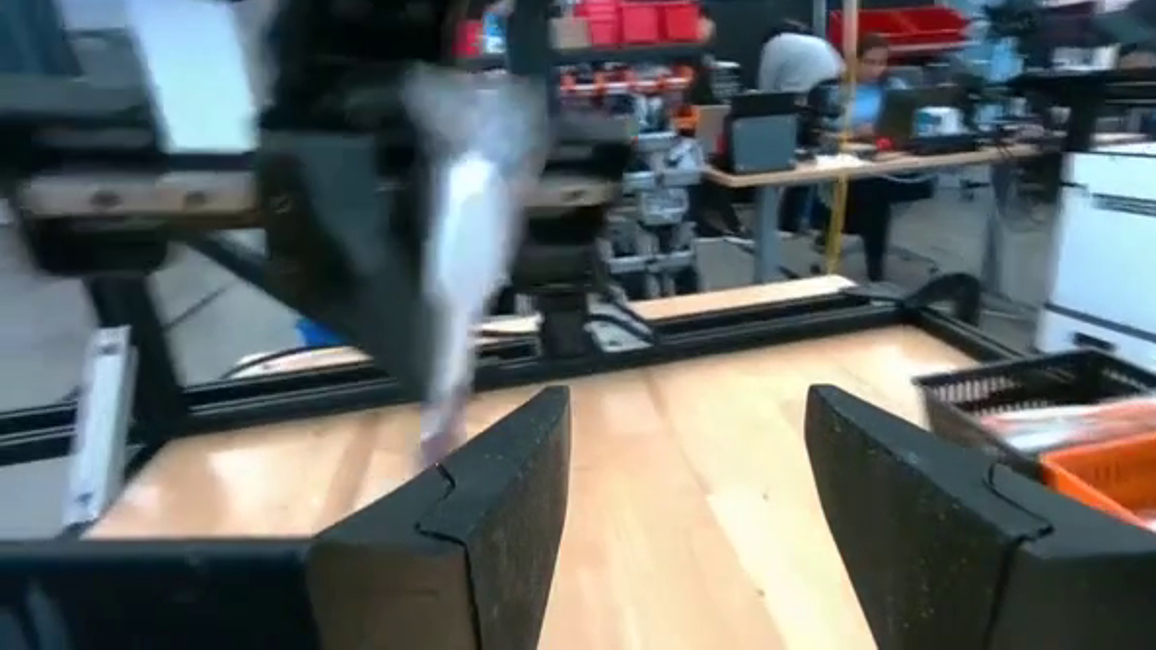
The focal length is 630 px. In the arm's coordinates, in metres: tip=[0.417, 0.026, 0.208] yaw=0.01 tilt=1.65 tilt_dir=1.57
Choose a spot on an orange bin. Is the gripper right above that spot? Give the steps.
Orange bin: pixel (1149, 471)
Where the gripper would land: below the image
Error right in the image ≈ 0.271 m
Error up in the image ≈ 0.211 m
Image right, in the arm's axes = (cos(yaw), sin(yaw)) = (cos(0.01), sin(0.01)) = (1.000, 0.010)
Image up, in the arm's axes = (-sin(yaw), cos(yaw)) = (-0.010, 1.000)
Move = error right × image right + error up × image up = 0.271 × (1.000, 0.010) + 0.211 × (-0.010, 1.000) = (0.269, 0.214) m
Target = tip + move = (0.417, 0.026) + (0.269, 0.214) = (0.686, 0.240) m
Distance to move = √(0.269² + 0.214²) = 0.344 m
Lined up (within 0.02 m)? 0.344 ≥ 0.02, so no
